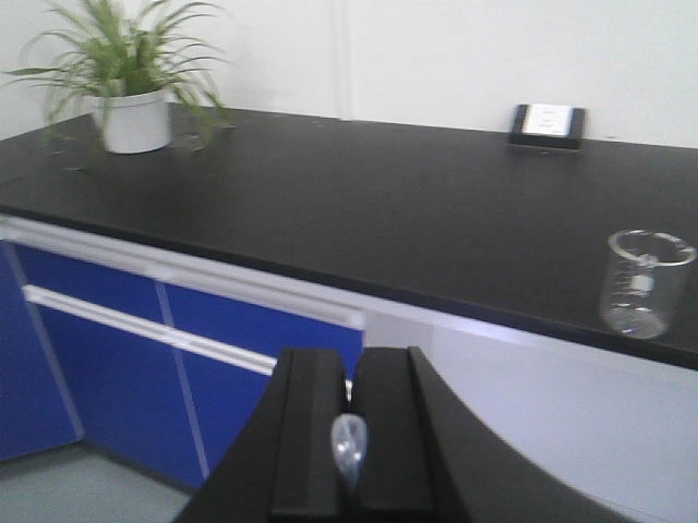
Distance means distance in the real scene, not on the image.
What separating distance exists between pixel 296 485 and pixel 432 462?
0.020 m

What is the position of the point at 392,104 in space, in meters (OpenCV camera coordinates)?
(0.106, -0.347, 1.333)

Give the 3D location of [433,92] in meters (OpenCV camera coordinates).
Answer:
(0.199, -0.360, 1.275)

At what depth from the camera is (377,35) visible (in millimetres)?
1270

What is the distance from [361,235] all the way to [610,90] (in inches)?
26.59

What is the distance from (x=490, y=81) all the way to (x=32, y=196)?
0.977 m

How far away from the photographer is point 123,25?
151.0 cm

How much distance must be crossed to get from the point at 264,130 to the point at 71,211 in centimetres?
53.5

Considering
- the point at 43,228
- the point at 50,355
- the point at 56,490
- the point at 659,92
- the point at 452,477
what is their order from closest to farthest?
the point at 452,477 → the point at 43,228 → the point at 659,92 → the point at 50,355 → the point at 56,490

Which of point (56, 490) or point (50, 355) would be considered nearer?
point (50, 355)

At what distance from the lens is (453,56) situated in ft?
4.005

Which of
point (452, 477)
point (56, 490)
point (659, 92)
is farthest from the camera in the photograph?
point (56, 490)

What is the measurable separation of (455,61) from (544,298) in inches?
29.39

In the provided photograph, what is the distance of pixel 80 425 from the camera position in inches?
50.21

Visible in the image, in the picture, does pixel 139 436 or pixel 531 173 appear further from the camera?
pixel 139 436

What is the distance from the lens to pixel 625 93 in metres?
1.112

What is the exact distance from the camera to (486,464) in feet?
0.243

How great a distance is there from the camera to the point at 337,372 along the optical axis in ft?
0.347

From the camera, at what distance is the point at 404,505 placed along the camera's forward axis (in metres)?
0.073

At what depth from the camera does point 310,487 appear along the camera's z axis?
7.3 cm

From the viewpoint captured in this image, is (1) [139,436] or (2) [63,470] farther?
(2) [63,470]

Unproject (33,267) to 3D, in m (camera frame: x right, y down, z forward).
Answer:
(-0.628, 0.047, 1.077)

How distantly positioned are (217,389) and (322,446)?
95.0 centimetres
